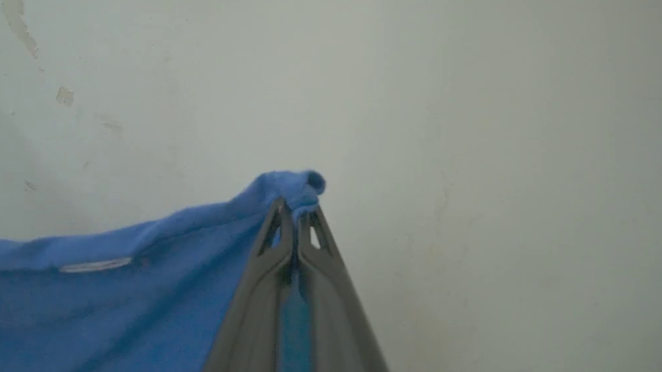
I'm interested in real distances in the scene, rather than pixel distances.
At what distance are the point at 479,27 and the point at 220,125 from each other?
210 mm

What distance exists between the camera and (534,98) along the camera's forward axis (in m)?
0.257

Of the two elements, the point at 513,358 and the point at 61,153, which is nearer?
the point at 61,153

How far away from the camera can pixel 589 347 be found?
13.66 inches

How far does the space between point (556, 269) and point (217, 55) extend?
34.5cm

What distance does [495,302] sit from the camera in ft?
1.065

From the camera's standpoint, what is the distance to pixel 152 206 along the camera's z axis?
283mm

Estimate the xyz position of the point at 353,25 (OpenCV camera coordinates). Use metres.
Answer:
(0.016, -0.119, 0.236)

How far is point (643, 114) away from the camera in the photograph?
0.860ft

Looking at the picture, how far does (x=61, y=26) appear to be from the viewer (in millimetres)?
229

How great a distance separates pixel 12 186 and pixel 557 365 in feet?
1.857

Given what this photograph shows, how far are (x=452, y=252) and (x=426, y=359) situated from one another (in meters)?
0.127

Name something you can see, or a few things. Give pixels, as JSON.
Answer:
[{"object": "garment", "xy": [41, 319]}]

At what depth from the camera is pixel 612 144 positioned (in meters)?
0.270

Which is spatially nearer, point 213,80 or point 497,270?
point 213,80

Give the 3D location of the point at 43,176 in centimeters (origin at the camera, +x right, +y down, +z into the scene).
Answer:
(-26.6, -0.8, 27.1)

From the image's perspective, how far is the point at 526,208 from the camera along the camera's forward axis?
0.289 meters

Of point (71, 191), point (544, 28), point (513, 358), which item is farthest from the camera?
point (513, 358)
